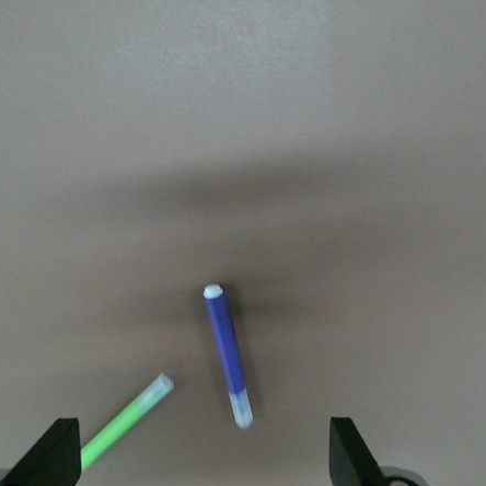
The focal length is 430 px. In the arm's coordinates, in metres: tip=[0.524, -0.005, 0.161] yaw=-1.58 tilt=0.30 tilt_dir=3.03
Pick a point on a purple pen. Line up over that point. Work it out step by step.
Purple pen: pixel (215, 298)
Where the gripper would land: (225, 262)
Error right in the picture ~ -0.009 m
Error up in the picture ~ -0.026 m
Picture right, in the arm's axes = (cos(yaw), sin(yaw)) = (cos(-1.58), sin(-1.58)) = (-0.009, -1.000)
Picture up, in the arm's axes = (-sin(yaw), cos(yaw)) = (1.000, -0.009)
Move = error right * picture right + error up * picture up = -0.009 * (-0.009, -1.000) + (-0.026) * (1.000, -0.009) = (-0.026, 0.009) m
Goal = tip + move = (0.524, -0.005) + (-0.026, 0.009) = (0.498, 0.004) m
Distance to move = sqrt((-0.026)**2 + 0.009**2) = 0.028 m
Already lined up (within 0.02 m)? 0.028 >= 0.02, so no
